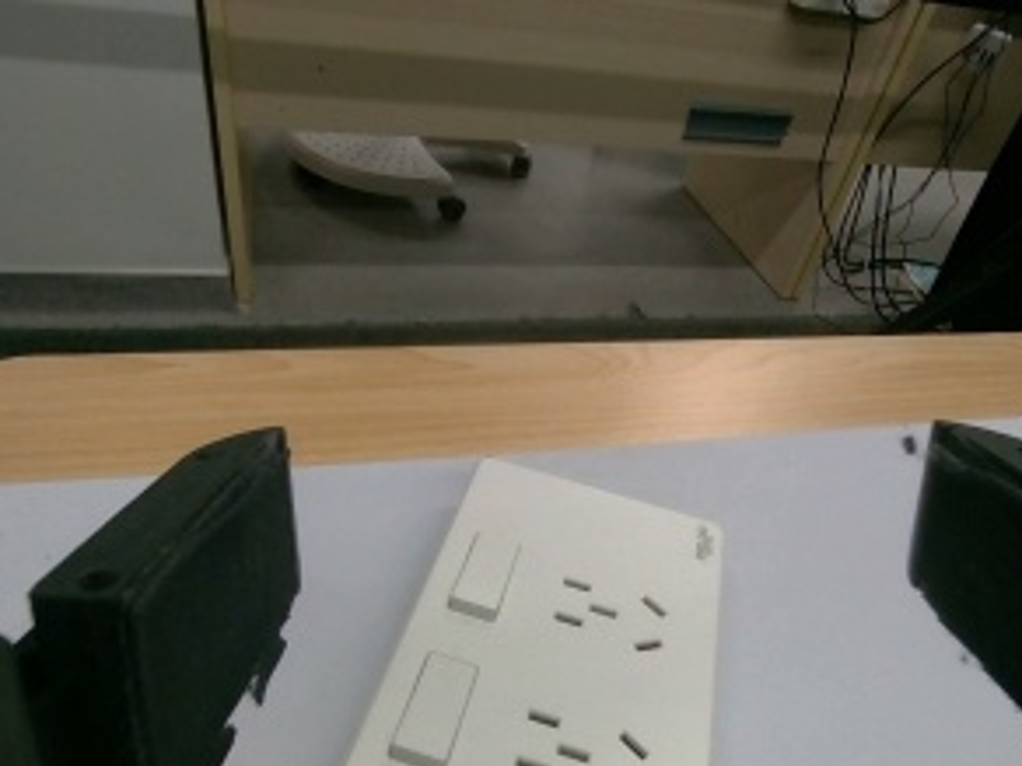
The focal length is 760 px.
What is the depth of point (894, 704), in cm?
24.0
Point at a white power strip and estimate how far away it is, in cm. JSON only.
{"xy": [533, 736], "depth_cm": 18.7}
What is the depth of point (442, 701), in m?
0.189
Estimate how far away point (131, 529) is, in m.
0.070
